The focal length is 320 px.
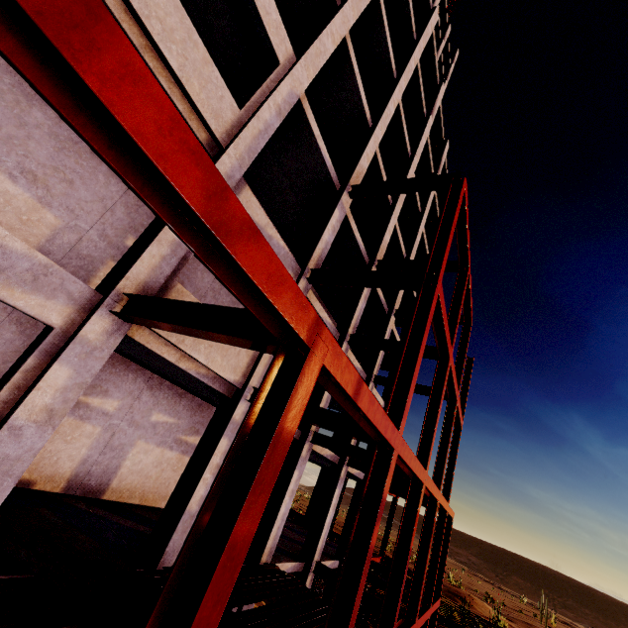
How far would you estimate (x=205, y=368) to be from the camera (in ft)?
23.9

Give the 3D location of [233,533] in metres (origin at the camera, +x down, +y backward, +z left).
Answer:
(1.67, -2.42, 0.62)

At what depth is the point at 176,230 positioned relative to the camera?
2151mm

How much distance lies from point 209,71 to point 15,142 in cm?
467

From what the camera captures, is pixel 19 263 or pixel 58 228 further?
pixel 58 228

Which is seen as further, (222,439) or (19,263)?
(222,439)

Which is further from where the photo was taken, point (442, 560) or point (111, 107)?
point (442, 560)

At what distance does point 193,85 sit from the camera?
613 centimetres

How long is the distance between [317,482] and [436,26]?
151 ft

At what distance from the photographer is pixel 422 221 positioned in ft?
66.8

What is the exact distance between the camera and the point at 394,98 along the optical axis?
14.3 meters

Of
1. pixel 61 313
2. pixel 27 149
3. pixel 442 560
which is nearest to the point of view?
pixel 61 313

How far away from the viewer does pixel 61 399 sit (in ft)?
15.5

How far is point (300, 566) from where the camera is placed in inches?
476

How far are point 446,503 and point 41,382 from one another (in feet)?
51.2

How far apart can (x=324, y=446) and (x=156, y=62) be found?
35.6ft

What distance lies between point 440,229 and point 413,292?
43.0ft

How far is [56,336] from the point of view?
15.5ft

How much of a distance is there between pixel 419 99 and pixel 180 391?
2049 centimetres

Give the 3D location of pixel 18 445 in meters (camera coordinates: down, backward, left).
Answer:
(1.79, -4.35, 4.04)

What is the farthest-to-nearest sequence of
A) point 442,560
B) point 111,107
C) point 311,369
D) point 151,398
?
point 442,560 → point 151,398 → point 311,369 → point 111,107

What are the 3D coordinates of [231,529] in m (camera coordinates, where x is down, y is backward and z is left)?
(1.64, -2.42, 0.63)

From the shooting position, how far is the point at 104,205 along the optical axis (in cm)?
862
